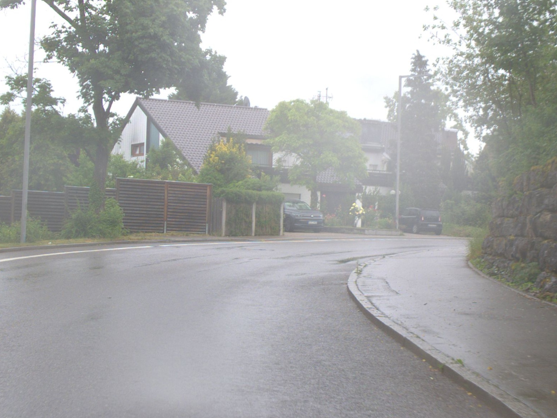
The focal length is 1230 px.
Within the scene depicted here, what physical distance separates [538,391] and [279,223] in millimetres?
45329

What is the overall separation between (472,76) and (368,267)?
11.2 m

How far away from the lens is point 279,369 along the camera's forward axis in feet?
35.0

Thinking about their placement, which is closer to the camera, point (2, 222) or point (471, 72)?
point (471, 72)

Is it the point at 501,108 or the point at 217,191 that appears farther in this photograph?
the point at 217,191

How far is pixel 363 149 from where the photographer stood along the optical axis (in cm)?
6542

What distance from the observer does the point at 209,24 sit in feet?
144

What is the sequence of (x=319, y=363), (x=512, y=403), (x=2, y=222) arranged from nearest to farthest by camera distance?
1. (x=512, y=403)
2. (x=319, y=363)
3. (x=2, y=222)

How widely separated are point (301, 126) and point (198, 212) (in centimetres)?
2040

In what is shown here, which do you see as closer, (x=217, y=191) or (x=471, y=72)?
(x=471, y=72)

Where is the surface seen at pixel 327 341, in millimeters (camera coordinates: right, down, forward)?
(512, 1374, 12872)

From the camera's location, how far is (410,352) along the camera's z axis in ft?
38.9

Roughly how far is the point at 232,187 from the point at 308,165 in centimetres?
1789

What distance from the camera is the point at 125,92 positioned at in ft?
138

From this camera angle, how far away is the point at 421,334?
1266 centimetres

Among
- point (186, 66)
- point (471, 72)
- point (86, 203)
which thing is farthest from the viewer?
point (86, 203)

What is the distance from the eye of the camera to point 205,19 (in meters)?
43.8

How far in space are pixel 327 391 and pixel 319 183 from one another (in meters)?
56.0

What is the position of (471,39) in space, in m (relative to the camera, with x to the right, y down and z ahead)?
(5.20, -4.52, 33.24)

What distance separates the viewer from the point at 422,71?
253 feet

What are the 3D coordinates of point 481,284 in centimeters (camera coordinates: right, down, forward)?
(320, 119, 1947)

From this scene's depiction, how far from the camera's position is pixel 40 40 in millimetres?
35586

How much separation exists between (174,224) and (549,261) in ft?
98.3
